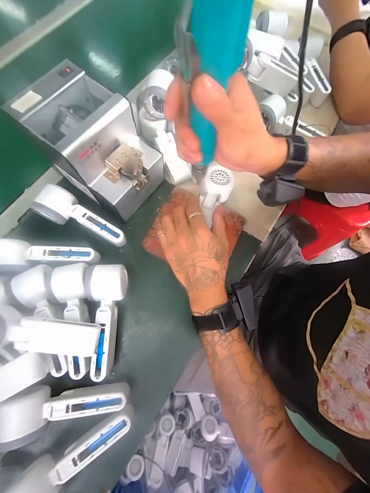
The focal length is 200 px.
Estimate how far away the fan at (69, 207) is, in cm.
33.7
